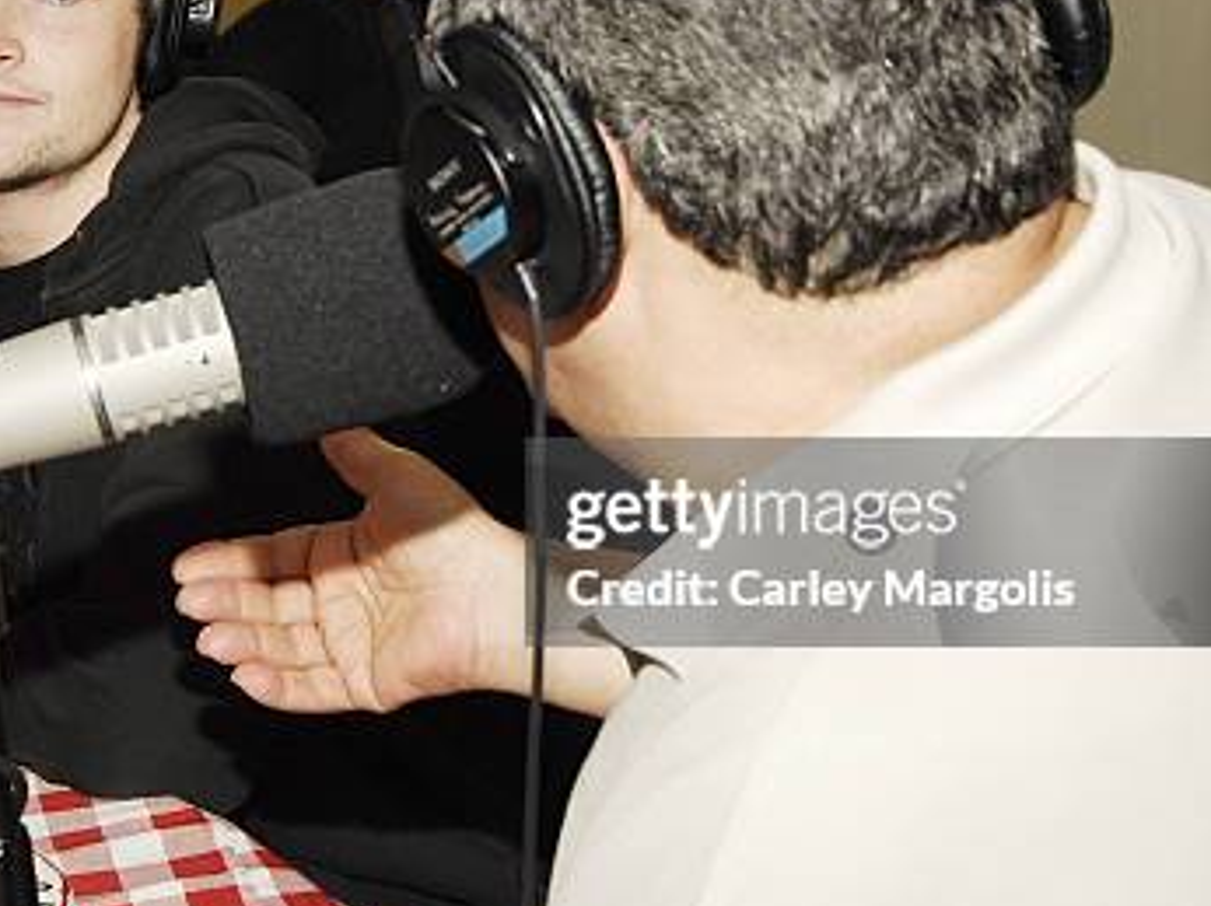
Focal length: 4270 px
Q: narrower than 5 centimetres, the microphone windscreen at pixel (341,313)? Yes or no?
A: no
Q: Between the young man in black hoodie at pixel (29,253) and the headphone ear cup at pixel (512,173), which is nearer the lens?
A: headphone ear cup
Q: Tell me how long the headphone ear cup at pixel (512,173) is, end to end. Answer in cm.
A: 10
